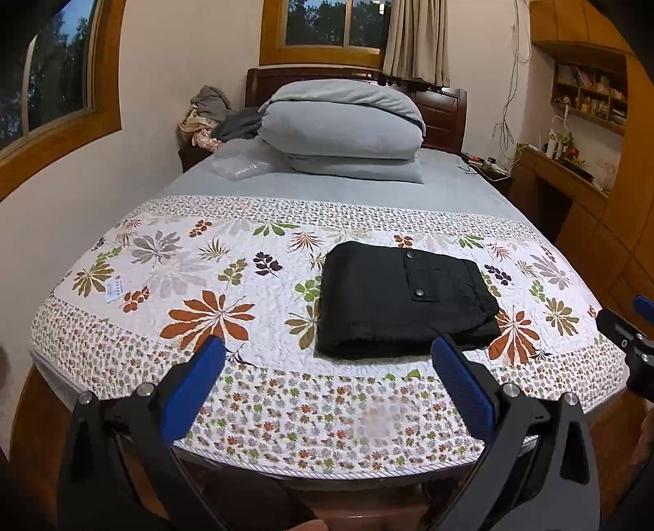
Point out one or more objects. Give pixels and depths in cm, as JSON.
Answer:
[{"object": "quilt", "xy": [196, 262], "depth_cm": 54.4}]

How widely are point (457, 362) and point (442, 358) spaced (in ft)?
0.040

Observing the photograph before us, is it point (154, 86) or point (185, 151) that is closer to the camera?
point (154, 86)

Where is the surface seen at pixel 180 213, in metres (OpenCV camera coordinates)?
(-0.499, -0.188, 0.726)

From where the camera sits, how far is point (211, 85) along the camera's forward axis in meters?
1.567

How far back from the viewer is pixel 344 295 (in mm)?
407

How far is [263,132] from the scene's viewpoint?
92.0 centimetres

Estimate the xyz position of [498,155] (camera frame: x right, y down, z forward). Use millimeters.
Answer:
(1639, -1101, 1826)

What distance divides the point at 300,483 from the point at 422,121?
1.285 metres

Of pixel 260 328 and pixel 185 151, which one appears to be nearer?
pixel 260 328

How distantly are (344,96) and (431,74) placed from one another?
3.759 feet

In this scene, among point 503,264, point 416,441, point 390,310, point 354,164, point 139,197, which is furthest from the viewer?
point 139,197

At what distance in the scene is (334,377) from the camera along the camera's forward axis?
355mm

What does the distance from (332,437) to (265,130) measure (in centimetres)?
105.4

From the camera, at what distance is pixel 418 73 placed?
4.438ft

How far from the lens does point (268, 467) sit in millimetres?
247

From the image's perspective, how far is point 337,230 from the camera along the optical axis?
2.380 ft

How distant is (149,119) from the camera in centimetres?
115.6
